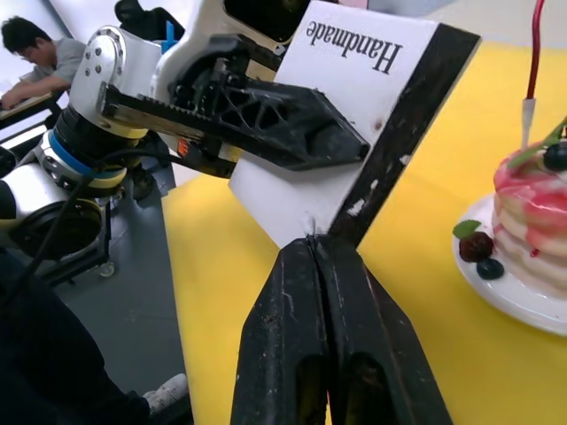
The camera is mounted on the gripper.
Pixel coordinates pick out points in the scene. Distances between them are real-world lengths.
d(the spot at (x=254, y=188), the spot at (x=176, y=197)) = 323 mm
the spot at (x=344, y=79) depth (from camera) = 105 mm
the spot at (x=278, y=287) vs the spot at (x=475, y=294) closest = The spot at (x=278, y=287)
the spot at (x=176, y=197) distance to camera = 434 mm
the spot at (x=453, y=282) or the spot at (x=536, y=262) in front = The spot at (x=536, y=262)
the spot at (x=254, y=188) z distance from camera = 135 mm
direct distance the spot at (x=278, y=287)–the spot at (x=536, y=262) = 173 mm
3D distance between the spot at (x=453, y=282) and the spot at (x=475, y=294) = 15 mm
